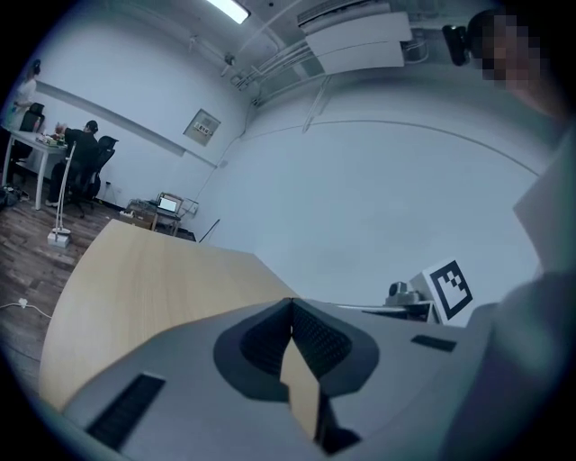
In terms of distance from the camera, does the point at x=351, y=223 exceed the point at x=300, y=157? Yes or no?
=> No.
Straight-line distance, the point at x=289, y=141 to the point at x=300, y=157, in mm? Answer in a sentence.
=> From the point at x=289, y=141 to the point at x=300, y=157 it is 340 millimeters.
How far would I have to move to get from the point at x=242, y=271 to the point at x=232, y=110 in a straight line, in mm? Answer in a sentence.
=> The direct distance between the point at x=242, y=271 and the point at x=232, y=110 works out to 2955 millimeters.
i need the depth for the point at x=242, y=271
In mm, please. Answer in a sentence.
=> The camera sees the point at x=242, y=271 at a depth of 779 millimeters.
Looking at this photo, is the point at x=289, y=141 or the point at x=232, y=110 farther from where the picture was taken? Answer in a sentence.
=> From the camera's viewpoint, the farther of the point at x=289, y=141 and the point at x=232, y=110 is the point at x=232, y=110.
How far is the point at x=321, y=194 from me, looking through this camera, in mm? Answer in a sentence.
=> The point at x=321, y=194 lies at roughly 917 millimeters from the camera.
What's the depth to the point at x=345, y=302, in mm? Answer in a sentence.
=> In this image, the depth of the point at x=345, y=302 is roughly 651 millimeters.
